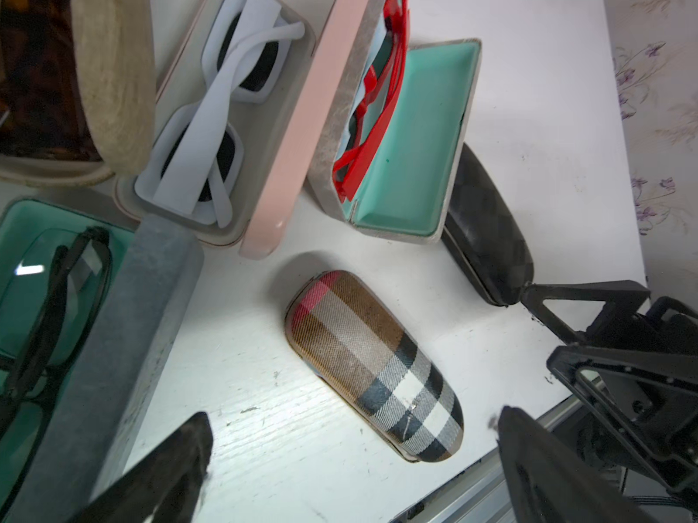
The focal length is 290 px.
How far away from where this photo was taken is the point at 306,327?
178 millimetres

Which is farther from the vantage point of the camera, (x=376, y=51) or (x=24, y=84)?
(x=376, y=51)

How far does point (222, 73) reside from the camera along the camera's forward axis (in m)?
0.17

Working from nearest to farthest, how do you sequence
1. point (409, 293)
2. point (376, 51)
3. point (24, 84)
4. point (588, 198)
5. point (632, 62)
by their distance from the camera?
point (24, 84), point (376, 51), point (409, 293), point (588, 198), point (632, 62)

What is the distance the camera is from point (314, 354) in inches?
7.00

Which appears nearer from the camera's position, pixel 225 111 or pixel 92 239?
pixel 92 239

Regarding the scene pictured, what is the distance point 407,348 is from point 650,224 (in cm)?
62.7

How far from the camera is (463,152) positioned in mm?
247

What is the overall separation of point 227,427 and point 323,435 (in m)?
0.07

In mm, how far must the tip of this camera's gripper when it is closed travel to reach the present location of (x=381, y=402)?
103

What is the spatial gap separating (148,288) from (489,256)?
0.787 feet

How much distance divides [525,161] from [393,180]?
211 millimetres

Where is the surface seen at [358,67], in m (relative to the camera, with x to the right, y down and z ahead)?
(0.006, -0.101, 0.161)

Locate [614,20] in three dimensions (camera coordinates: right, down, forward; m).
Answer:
(0.494, -0.420, 0.516)

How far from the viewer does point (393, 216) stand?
216mm

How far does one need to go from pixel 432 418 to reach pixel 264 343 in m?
0.13

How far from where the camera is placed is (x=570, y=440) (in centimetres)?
32.5

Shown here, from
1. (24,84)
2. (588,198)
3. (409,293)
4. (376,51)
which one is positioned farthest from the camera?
(588,198)

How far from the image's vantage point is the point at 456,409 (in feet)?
0.71

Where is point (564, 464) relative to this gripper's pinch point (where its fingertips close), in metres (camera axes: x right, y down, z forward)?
(0.047, -0.004, -0.028)

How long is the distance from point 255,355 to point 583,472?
0.569 feet

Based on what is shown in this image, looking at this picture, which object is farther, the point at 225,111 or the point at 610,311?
the point at 610,311

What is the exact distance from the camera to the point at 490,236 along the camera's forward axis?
247 mm

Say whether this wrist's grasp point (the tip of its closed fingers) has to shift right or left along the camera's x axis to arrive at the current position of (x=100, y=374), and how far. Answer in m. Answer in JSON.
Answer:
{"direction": "left", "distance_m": 0.082}

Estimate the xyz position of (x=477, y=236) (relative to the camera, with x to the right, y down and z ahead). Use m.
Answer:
(0.110, -0.020, 0.245)

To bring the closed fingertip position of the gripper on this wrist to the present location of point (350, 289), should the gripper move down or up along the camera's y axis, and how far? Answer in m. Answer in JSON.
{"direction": "up", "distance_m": 0.032}

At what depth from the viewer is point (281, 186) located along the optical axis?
130 mm
